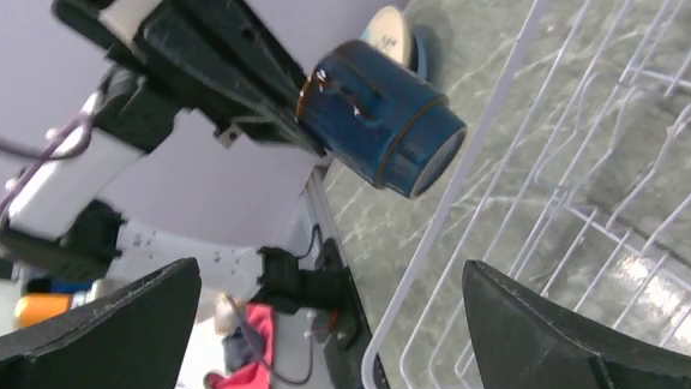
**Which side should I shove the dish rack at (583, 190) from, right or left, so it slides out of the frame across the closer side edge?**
left

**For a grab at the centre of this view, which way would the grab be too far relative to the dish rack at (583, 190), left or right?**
left

